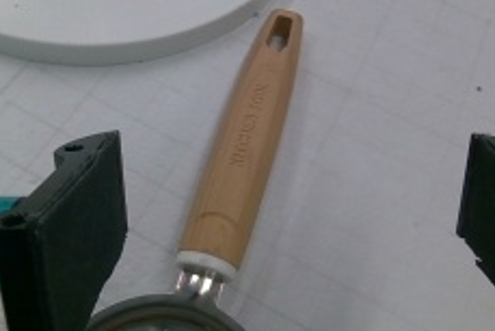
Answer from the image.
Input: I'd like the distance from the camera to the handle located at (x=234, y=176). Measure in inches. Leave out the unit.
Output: 6.4
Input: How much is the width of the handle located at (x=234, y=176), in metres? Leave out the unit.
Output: 0.023
